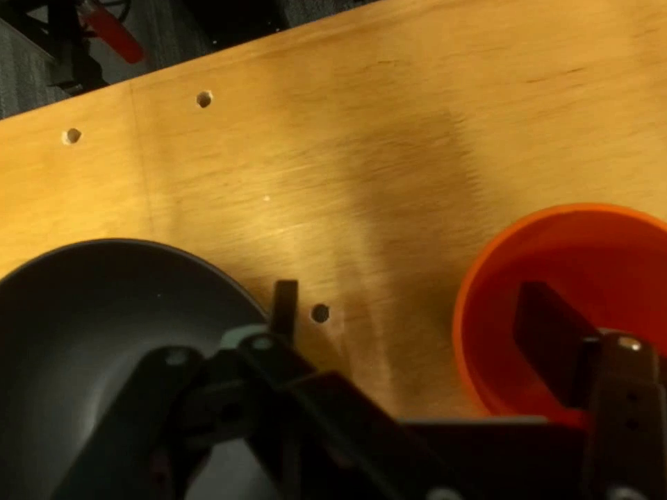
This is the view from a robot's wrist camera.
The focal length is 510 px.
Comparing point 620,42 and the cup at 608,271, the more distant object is point 620,42.
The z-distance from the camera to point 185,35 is 109.1 cm.
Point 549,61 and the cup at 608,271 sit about 11.6 cm from each other.
